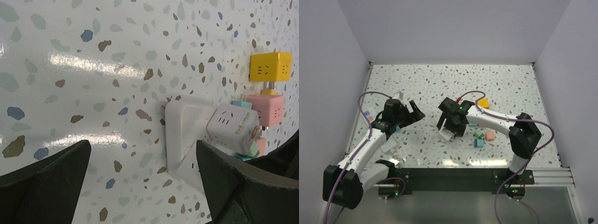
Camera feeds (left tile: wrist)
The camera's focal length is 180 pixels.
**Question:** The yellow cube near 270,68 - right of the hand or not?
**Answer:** Yes.

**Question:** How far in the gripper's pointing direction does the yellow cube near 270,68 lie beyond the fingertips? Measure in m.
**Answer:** Still 0.232 m.

